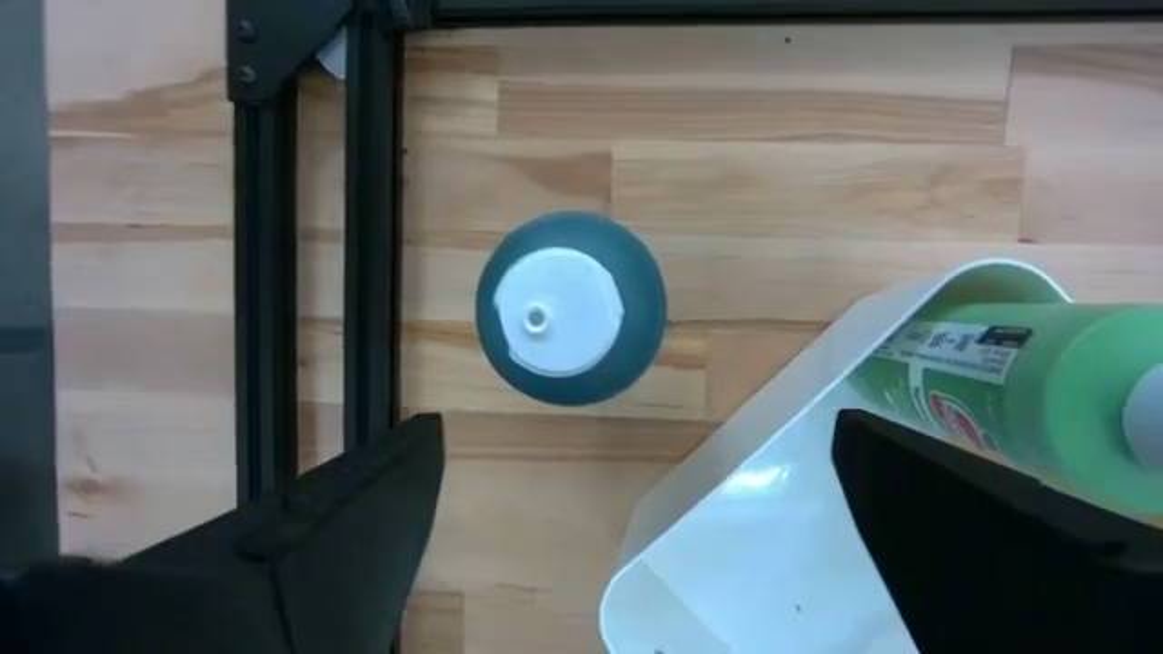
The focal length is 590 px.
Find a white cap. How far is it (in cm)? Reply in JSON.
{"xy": [555, 298], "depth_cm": 12.5}
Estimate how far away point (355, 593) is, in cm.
7.5
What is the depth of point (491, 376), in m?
0.29
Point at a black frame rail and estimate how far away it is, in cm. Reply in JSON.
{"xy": [280, 29], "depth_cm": 26.4}
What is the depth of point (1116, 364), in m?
0.13
